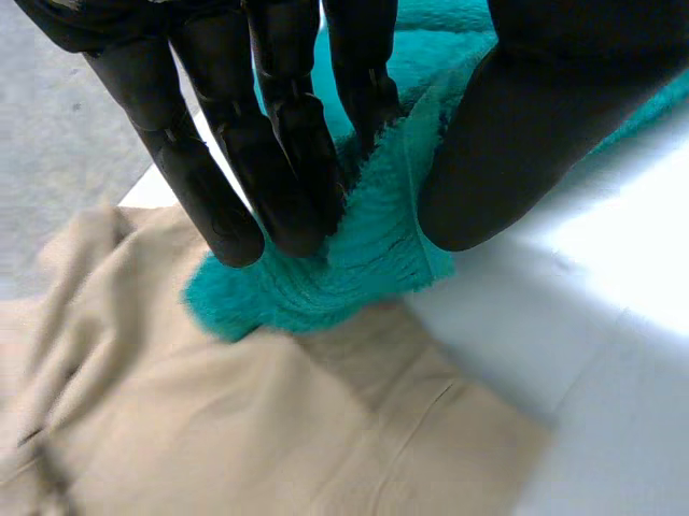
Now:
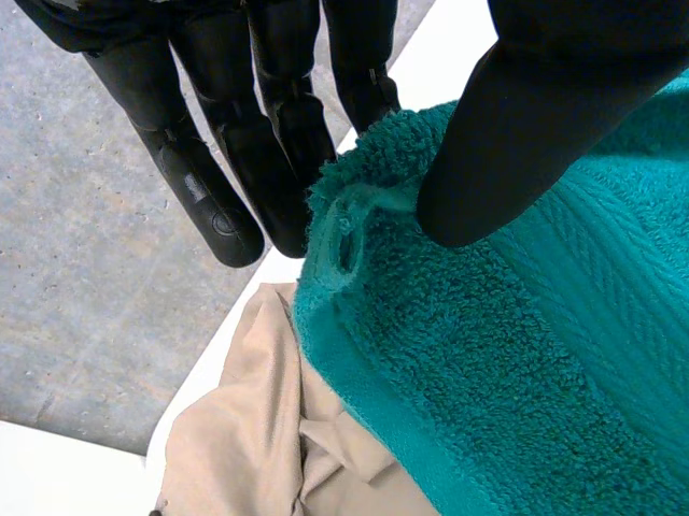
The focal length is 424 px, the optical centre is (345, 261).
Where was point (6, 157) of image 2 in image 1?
out of view
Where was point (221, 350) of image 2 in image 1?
hidden
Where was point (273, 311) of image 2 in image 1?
[90, 223]
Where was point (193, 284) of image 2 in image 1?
[38, 203]
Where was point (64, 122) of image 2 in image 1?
out of view
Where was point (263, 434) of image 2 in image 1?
[27, 358]
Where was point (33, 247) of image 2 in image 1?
out of view
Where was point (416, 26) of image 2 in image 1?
out of view
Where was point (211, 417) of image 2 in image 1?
out of view
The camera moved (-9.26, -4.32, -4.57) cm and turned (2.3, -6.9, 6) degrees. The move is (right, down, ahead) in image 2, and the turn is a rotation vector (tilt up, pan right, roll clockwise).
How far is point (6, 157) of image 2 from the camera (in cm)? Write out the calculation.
In image 1: out of view, so can't triangulate
Depth by eye ≈ 44.4 cm
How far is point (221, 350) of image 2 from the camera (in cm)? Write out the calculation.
In image 1: hidden, so can't triangulate
Depth by eye ≈ 57.7 cm
